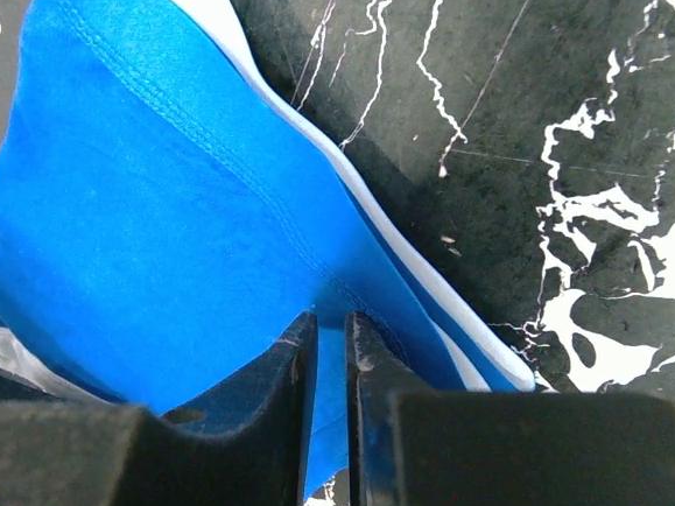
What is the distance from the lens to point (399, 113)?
121 millimetres

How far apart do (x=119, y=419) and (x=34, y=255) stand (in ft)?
0.692

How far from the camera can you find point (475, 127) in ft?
0.373

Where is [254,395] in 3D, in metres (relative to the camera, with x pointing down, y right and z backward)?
(0.024, -0.014, -0.084)

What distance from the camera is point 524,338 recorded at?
5.08 inches

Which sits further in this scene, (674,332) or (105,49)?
(105,49)

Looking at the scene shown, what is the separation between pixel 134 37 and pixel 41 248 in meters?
0.115

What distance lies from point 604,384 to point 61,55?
0.176m

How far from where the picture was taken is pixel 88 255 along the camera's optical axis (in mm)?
198

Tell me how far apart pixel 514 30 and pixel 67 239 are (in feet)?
0.576

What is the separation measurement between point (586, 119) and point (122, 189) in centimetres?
14.2

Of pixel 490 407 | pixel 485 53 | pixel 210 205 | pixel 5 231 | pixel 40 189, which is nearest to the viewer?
pixel 490 407

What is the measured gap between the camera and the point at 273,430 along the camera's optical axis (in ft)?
0.245

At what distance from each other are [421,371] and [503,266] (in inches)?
1.57

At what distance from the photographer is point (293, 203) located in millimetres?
140

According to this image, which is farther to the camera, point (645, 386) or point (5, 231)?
point (5, 231)

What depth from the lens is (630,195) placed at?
0.103 meters

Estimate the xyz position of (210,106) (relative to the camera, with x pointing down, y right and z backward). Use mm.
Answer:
(-39, -34, -136)

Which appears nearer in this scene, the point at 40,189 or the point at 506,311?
the point at 506,311

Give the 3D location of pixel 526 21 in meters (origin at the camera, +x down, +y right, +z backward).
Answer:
(-0.046, 0.038, -0.100)

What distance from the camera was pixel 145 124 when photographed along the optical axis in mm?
154

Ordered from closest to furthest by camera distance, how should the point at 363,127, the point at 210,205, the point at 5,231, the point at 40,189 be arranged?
the point at 363,127
the point at 210,205
the point at 40,189
the point at 5,231

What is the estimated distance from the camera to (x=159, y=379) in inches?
8.57
